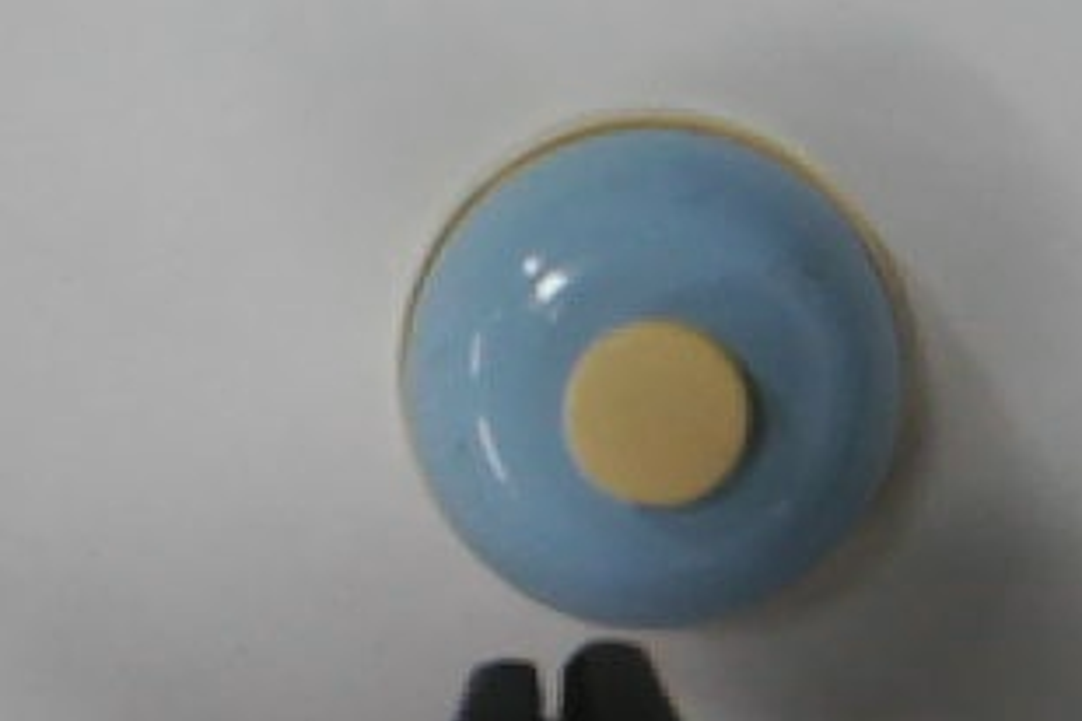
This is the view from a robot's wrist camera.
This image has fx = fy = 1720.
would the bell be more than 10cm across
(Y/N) N
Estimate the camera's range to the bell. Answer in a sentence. In camera coordinates, the bell has a depth of 18.4cm.
